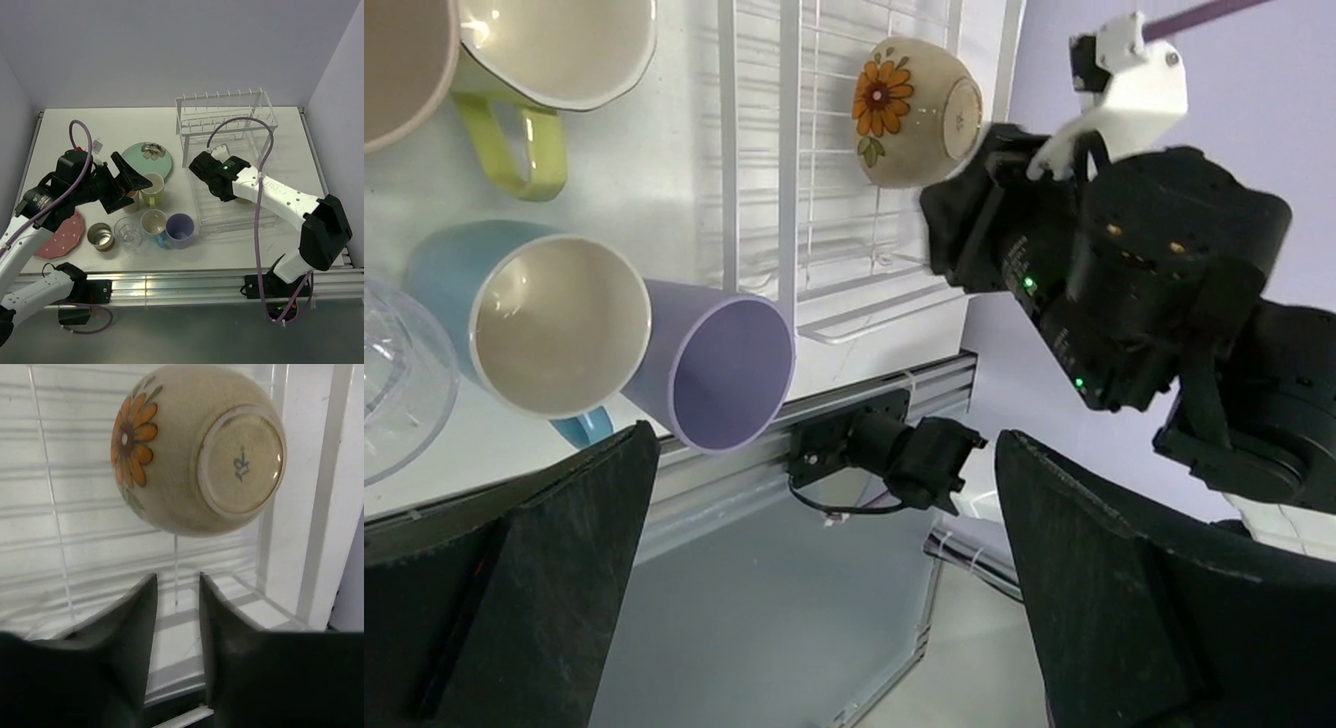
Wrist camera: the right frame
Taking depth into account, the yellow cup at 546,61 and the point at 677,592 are 41 cm apart.
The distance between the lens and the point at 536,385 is 27 cm.
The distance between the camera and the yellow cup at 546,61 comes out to 26 cm.
